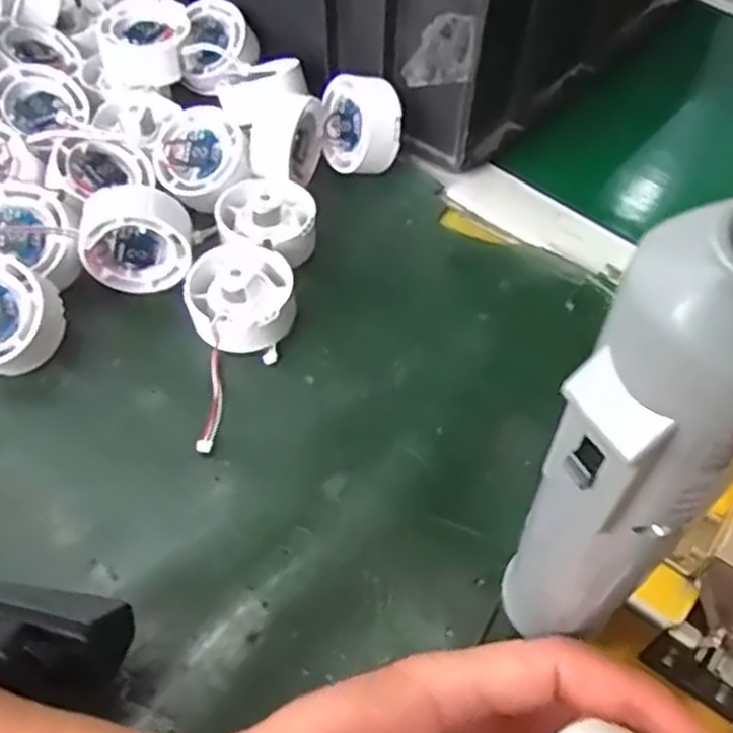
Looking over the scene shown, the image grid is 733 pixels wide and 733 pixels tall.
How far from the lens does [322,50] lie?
49.0 cm

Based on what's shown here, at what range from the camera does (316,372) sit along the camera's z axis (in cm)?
40.4

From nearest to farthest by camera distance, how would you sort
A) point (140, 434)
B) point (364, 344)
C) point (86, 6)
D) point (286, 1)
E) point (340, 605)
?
point (340, 605) → point (140, 434) → point (364, 344) → point (286, 1) → point (86, 6)

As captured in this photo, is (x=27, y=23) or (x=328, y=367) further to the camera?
(x=27, y=23)

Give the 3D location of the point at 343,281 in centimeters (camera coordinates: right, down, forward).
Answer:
(-1.3, -4.7, 44.0)

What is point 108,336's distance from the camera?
0.418 metres

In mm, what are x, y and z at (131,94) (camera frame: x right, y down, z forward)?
(-147, -170, 508)

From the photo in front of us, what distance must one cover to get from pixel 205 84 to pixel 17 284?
0.698ft

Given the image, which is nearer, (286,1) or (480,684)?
(480,684)

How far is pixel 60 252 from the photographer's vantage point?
1.346 feet

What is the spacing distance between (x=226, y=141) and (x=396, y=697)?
1.134 feet

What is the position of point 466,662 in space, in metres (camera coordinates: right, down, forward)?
(0.028, 0.083, 0.212)

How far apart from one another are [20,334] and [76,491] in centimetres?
7.8

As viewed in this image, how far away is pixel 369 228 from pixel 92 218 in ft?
0.491

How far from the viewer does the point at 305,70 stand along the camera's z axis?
0.496 meters

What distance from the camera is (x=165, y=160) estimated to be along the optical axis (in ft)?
1.520

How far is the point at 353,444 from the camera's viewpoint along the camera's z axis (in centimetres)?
37.4

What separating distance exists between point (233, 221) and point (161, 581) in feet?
0.683

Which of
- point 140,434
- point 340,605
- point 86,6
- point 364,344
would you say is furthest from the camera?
point 86,6

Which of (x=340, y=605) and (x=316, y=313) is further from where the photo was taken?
(x=316, y=313)

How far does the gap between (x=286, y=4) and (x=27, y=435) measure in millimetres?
302

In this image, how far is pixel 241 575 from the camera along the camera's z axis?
1.082 ft

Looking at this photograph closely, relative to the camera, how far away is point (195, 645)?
1.017 ft
